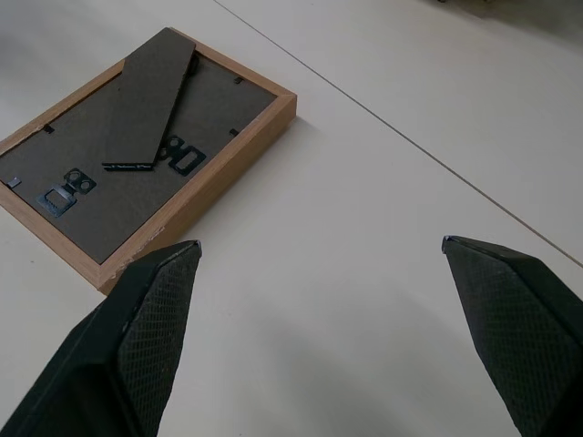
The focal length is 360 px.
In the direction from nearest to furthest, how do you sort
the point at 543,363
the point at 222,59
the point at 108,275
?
the point at 543,363, the point at 108,275, the point at 222,59

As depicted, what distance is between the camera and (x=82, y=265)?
184 mm

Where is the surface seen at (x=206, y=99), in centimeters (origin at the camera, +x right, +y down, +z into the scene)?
(-5.5, -8.0, 24.3)

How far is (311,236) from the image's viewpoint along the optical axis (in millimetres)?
224

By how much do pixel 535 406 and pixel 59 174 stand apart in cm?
24.0

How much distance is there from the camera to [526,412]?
68mm

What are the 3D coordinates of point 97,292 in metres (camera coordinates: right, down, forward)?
(-0.109, 0.043, 0.205)

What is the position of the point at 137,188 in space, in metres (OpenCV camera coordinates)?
(-0.087, -0.018, 0.208)

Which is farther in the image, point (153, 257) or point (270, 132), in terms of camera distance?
point (270, 132)

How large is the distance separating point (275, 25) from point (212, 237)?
208mm

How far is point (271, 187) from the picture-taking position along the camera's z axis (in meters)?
0.240

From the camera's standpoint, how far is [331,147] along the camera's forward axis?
25.7 centimetres

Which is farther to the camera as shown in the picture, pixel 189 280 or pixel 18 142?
pixel 18 142

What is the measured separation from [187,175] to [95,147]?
0.210ft

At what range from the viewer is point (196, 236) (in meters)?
0.222

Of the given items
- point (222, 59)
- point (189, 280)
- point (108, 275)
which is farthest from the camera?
point (222, 59)

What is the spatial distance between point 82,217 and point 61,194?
0.072 feet

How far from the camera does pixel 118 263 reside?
0.184 m

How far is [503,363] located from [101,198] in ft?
0.665

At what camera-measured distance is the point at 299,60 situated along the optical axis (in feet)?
0.977

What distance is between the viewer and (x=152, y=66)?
25.0 cm

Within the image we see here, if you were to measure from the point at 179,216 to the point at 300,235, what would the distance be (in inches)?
2.87

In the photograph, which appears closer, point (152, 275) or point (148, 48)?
point (152, 275)
